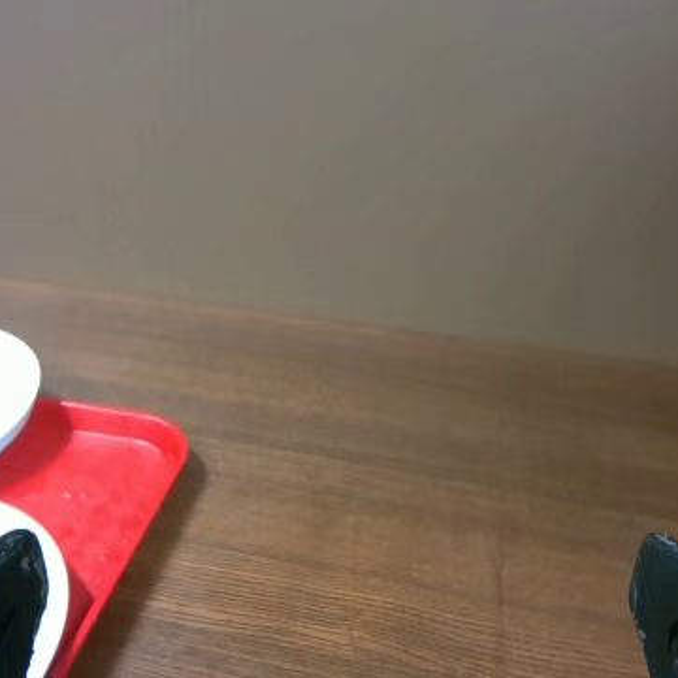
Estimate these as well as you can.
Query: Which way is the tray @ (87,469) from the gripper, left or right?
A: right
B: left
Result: B
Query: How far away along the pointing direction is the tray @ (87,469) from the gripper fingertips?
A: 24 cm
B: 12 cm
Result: A
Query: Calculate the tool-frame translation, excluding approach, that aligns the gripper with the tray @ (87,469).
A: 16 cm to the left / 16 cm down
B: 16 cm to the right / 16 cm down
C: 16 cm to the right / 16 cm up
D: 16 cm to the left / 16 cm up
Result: A
